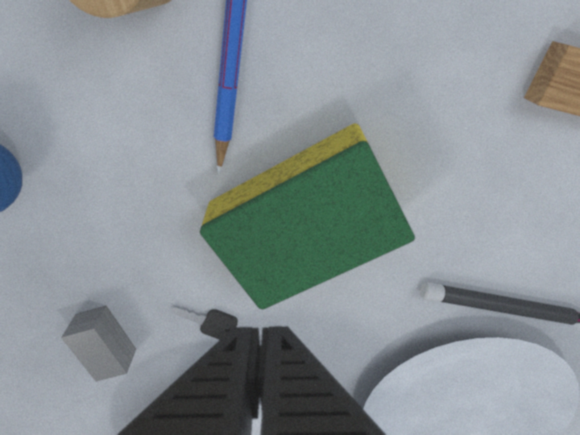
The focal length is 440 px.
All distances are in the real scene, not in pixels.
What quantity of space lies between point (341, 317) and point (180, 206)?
0.445 ft

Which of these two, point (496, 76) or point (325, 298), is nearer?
point (496, 76)

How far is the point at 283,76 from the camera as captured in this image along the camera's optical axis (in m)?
0.228

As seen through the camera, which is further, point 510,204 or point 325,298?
point 325,298

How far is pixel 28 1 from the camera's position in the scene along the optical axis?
0.209 m

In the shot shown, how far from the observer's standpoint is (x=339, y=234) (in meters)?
0.234

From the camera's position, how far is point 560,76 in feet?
0.705

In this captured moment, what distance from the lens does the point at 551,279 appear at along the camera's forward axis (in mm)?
296

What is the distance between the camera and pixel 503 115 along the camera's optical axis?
0.240 meters

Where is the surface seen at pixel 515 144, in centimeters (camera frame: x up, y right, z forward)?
(4.1, 12.7, 24.8)

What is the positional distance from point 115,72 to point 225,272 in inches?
5.34

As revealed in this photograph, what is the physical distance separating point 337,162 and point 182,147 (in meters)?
0.090

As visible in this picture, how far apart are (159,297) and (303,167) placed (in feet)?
0.473

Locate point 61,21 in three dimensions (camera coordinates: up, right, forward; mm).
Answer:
(95, -111, 214)

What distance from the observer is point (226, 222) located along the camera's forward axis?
0.230 metres

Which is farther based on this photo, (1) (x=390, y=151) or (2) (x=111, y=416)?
(2) (x=111, y=416)

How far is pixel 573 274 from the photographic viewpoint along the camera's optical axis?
294mm
